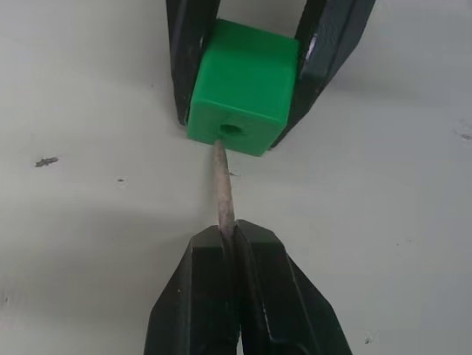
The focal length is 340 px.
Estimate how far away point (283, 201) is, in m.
0.119
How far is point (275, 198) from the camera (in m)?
0.119
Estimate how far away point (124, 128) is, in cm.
12.3
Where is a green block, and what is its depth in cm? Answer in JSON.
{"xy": [245, 82], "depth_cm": 9.9}
